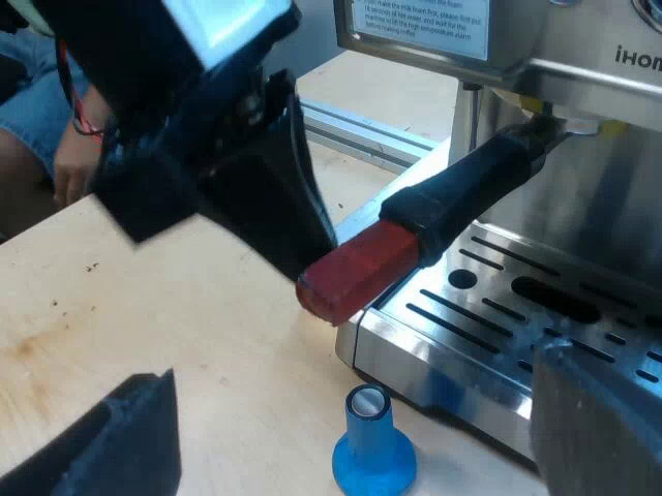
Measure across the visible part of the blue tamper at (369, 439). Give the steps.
True size ≈ 4.3 cm
Edge pixels: (338, 439), (410, 439)
Size in pixels = 410 - 338 = 72 px
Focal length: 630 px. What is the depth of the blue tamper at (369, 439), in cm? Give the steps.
Depth = focal length * true size / size in pixels = 630 * 4.3 / 72 = 37.6 cm
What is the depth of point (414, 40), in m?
0.273
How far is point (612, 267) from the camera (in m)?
0.407
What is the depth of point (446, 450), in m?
0.391
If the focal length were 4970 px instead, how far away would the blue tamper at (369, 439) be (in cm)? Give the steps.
Depth = focal length * true size / size in pixels = 4970 * 4.3 / 72 = 296.8 cm
